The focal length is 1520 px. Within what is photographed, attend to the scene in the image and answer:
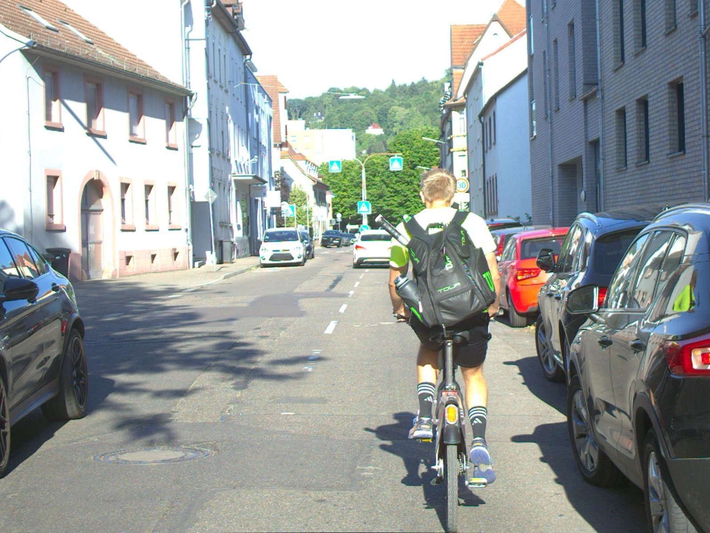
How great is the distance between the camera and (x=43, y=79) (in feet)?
141

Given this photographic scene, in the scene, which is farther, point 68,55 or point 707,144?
point 68,55

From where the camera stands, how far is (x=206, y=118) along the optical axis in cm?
5994

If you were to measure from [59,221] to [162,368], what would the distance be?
28.0 meters

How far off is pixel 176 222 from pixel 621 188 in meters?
24.5

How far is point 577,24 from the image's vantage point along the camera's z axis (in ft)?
134

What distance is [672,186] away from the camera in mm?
27479

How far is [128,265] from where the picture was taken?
49.5 meters

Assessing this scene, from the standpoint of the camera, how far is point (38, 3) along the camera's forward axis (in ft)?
164

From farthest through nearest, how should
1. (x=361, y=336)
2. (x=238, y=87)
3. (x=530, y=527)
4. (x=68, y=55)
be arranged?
1. (x=238, y=87)
2. (x=68, y=55)
3. (x=361, y=336)
4. (x=530, y=527)

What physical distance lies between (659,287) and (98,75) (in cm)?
4146

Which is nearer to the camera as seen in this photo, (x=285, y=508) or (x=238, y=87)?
(x=285, y=508)

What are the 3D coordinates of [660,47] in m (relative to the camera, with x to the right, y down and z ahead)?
(5.65, -4.02, 28.15)

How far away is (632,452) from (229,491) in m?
2.57

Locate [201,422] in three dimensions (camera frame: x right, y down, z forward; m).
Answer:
(-1.23, 1.24, 12.17)

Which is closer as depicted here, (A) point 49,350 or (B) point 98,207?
(A) point 49,350

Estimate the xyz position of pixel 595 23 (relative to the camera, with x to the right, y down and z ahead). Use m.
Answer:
(5.87, -5.89, 37.15)

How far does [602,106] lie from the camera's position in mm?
36845

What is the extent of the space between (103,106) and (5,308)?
38.7m

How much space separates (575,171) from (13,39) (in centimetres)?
1620

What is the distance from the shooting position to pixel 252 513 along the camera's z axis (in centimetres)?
822

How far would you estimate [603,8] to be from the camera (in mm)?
37123

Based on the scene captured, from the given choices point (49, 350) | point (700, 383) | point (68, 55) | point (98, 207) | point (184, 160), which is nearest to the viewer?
point (700, 383)
